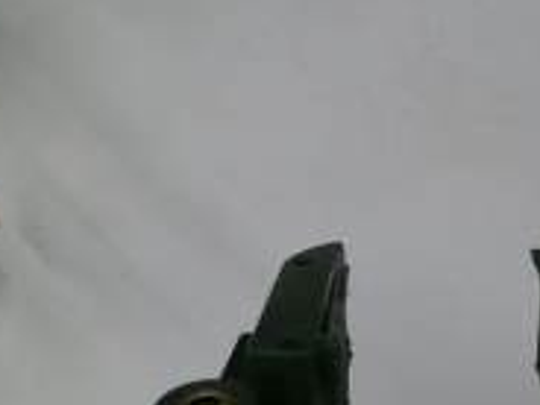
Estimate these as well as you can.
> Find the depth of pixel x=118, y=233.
Roughly 290mm from the viewpoint.
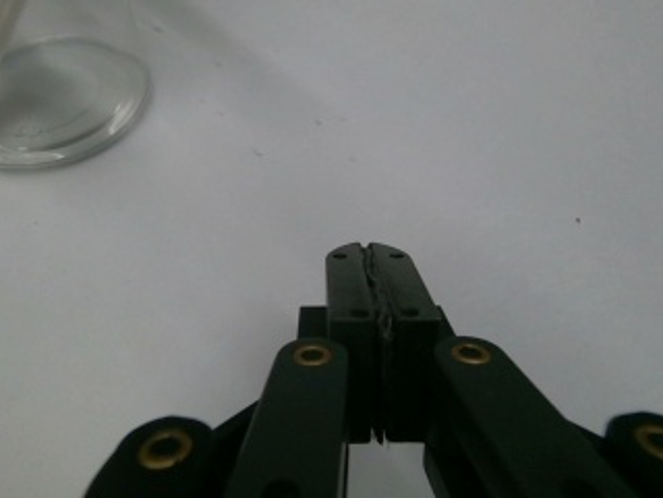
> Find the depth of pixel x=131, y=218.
Roughly 145mm from the viewpoint.
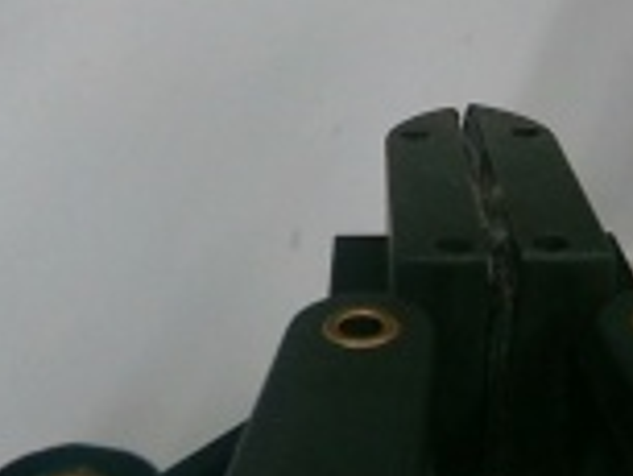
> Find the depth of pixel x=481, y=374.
Roughly 85mm from the viewpoint.
